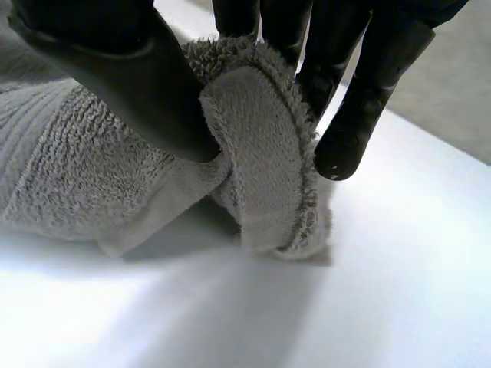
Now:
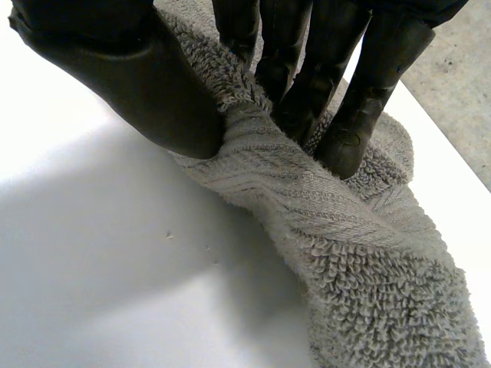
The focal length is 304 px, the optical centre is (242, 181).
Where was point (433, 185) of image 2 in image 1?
[418, 196]
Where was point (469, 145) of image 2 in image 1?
[450, 129]
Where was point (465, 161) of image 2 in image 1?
[453, 145]
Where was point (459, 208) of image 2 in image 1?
[456, 207]
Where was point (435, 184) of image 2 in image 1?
[420, 194]
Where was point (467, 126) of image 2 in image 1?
[439, 112]
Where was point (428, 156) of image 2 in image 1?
[406, 164]
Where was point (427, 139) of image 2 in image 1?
[401, 144]
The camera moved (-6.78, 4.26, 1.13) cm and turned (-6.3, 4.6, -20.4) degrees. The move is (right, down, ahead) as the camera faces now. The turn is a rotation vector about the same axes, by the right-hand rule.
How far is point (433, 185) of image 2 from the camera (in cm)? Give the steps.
In image 1: (418, 196)
Lens distortion: small
Corrected for the turn = (418, 196) rotated by (6.3, -4.6, 20.4) degrees = (376, 217)
Parallax in x = 376 - 433 = -57 px
Pixels from centre = 376 - 242 = 134 px
Depth = (focal length × move right - pixels from centre × move ahead) / parallax = (304 × (-6.78) - 134 × 1.13) / (-57) = (-2061.12 - 151.42) / (-57) = -2212.54 / (-57) = 38.8 cm
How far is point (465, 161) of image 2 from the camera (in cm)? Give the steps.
In image 1: (453, 145)
Lens distortion: small
Corrected for the turn = (453, 145) rotated by (6.3, -4.6, 20.4) degrees = (425, 183)
Parallax in x = 425 - 465 = -40 px
Pixels from centre = 425 - 242 = 183 px
Depth = (focal length × move right - pixels from centre × move ahead) / parallax = (304 × (-6.78) - 183 × 1.13) / (-40) = (-2061.12 - 206.79) / (-40) = -2267.91 / (-40) = 56.7 cm
